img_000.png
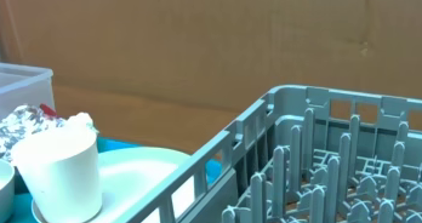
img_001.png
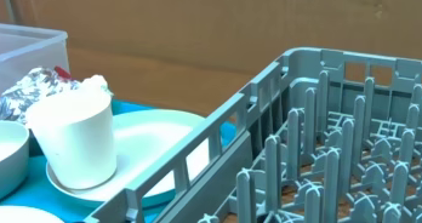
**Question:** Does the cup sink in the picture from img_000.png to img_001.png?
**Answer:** No

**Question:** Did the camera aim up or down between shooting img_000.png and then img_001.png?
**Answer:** Down

